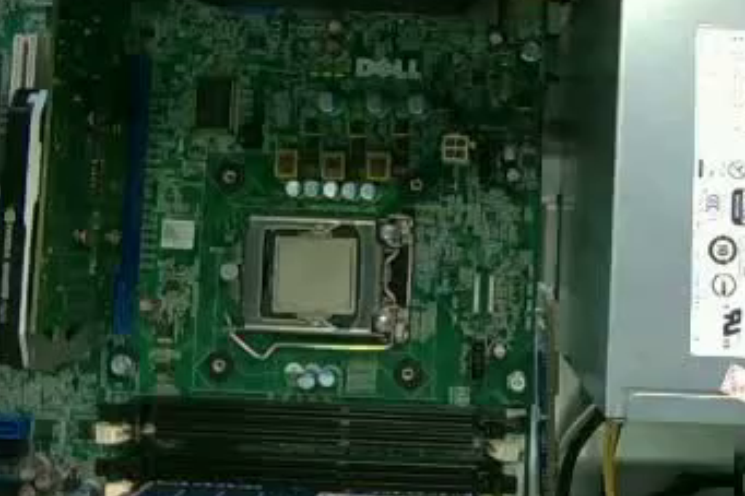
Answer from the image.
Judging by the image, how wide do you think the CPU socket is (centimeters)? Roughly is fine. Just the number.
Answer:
5
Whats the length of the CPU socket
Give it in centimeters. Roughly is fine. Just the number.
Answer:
7
